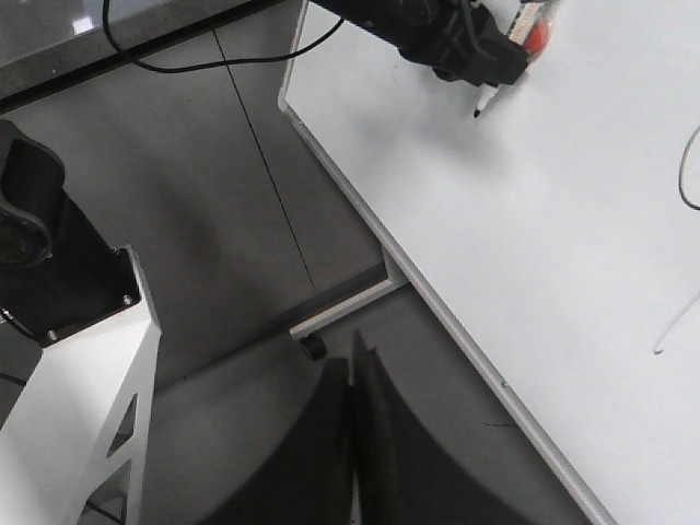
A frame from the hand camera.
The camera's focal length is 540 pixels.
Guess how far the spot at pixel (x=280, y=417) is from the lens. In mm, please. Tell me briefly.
From the viewpoint of this photo, the spot at pixel (x=280, y=417) is 1239 millimetres away.
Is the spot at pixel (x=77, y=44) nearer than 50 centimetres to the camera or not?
No.
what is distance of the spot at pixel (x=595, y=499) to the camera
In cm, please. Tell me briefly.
From the viewpoint of this photo, the spot at pixel (x=595, y=499) is 40.2 centimetres away.
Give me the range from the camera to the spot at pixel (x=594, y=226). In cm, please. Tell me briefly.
The distance between the lens and the spot at pixel (x=594, y=226) is 39.2 centimetres.
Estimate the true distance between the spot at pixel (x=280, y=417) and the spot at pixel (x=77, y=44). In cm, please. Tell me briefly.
The spot at pixel (x=280, y=417) and the spot at pixel (x=77, y=44) are 86.0 centimetres apart.
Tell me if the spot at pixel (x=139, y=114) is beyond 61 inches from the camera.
No.
